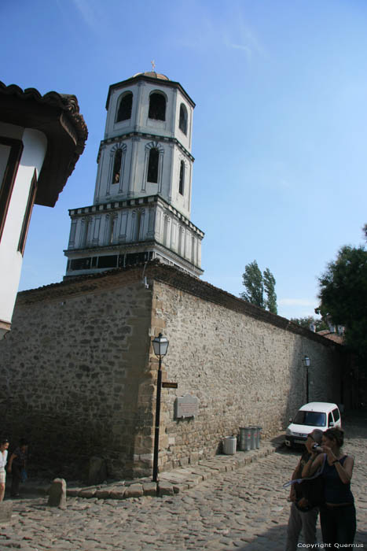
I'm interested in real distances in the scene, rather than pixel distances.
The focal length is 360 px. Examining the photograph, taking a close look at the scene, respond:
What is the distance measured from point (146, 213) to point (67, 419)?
1427 centimetres

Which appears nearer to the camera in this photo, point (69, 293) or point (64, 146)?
point (64, 146)

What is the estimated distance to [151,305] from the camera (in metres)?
8.88

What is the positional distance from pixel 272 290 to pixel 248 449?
21.0 metres

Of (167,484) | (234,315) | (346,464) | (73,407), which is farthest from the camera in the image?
(234,315)

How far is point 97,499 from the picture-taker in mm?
7145

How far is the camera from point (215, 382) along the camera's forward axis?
1094 cm

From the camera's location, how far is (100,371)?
9055mm

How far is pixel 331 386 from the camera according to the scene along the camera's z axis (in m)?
23.4

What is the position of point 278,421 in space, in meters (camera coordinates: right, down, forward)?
(3.96, 6.07, 15.16)

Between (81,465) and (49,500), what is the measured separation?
6.41 feet

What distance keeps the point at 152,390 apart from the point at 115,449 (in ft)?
5.18

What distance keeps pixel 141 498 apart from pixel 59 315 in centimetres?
547

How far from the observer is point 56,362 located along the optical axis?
1007cm

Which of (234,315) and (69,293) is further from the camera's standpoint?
(234,315)

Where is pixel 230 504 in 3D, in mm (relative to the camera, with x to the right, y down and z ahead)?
(882, 4272, 6809)

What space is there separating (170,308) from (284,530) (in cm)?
529

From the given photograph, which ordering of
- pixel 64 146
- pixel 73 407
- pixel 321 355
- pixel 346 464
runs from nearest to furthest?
pixel 346 464 < pixel 64 146 < pixel 73 407 < pixel 321 355

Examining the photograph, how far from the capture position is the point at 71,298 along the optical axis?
10.3 m

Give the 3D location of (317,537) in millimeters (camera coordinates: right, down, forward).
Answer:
(1961, 3813, 5309)

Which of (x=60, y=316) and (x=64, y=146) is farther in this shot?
(x=60, y=316)

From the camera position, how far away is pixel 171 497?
716cm

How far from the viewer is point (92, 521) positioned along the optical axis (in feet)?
19.9
